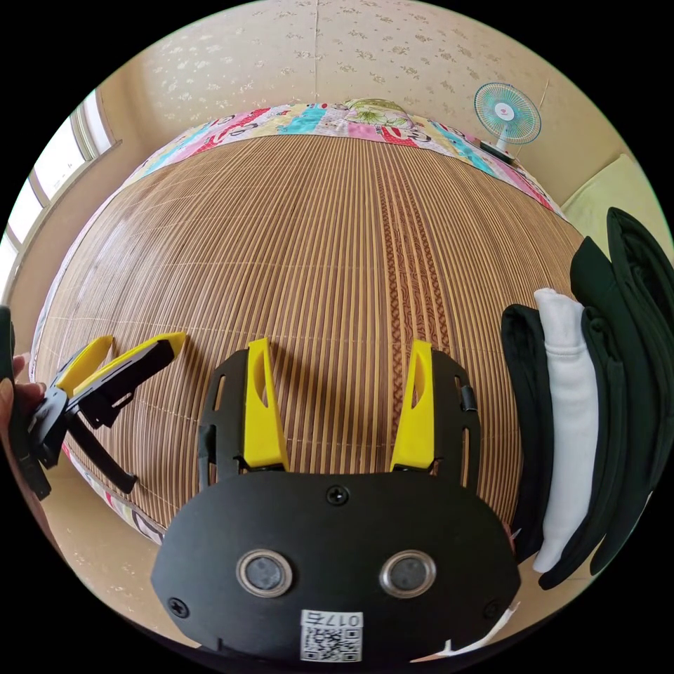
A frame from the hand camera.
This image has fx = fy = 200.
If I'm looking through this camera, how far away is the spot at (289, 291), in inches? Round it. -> ~6 inches
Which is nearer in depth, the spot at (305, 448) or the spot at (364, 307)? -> the spot at (305, 448)
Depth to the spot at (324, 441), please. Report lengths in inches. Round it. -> ~4 inches
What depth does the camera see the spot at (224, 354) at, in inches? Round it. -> ~5 inches
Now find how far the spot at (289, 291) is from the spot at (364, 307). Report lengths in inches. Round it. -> ~2 inches
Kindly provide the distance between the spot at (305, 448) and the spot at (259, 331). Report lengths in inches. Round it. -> ~3 inches
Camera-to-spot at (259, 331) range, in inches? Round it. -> ~5 inches
